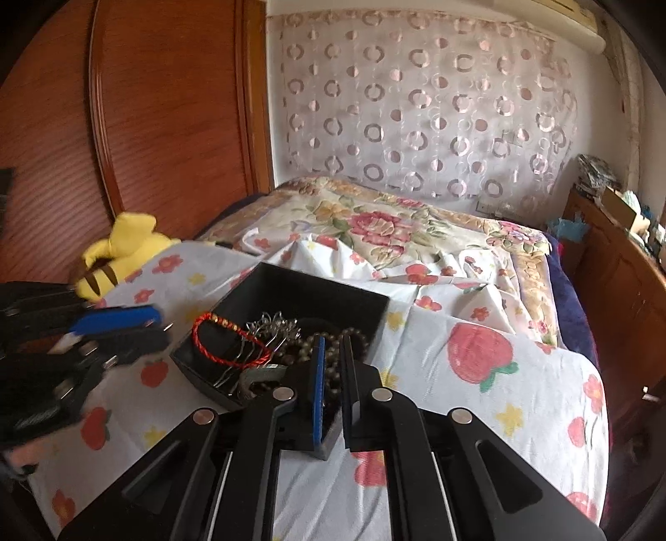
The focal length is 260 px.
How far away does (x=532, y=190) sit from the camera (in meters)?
1.364

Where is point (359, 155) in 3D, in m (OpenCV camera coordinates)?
(0.214, -0.969, 1.820)

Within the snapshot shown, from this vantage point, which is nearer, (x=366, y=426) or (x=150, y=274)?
(x=366, y=426)

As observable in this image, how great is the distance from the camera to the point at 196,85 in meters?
0.685

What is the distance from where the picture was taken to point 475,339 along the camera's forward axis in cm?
23.1

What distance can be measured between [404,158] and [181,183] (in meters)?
1.518

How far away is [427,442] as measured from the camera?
0.188ft

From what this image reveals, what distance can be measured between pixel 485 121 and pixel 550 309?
1.399 meters

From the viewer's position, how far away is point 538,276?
724mm

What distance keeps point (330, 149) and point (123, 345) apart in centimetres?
208.4

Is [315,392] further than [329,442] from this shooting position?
No

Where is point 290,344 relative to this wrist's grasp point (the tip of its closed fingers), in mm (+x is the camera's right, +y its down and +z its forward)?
(-36, 18, 83)

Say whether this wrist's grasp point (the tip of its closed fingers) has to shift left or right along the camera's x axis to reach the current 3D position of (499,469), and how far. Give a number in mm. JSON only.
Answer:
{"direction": "right", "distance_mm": 45}

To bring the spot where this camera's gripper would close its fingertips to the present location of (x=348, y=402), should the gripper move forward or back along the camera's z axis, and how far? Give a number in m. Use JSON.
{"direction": "back", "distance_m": 0.050}

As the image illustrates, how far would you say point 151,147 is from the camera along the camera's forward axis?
63.9 cm

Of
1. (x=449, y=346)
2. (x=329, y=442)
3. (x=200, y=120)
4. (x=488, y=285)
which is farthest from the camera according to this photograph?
(x=200, y=120)

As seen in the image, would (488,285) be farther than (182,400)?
Yes

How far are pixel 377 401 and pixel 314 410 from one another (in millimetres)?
21

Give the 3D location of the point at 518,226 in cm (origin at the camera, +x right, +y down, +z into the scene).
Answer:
(90.5, -26.4, 98.4)

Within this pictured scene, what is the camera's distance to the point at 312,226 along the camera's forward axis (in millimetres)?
974

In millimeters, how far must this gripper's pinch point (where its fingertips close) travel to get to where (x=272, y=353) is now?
89

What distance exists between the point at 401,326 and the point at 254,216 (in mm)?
883

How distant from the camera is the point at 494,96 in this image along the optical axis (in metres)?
1.122

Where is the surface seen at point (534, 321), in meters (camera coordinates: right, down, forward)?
(0.577, 0.116, 0.554)

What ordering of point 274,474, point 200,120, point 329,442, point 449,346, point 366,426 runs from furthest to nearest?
point 200,120
point 449,346
point 329,442
point 366,426
point 274,474

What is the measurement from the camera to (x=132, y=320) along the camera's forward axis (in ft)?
0.374

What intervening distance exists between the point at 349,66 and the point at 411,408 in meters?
2.077
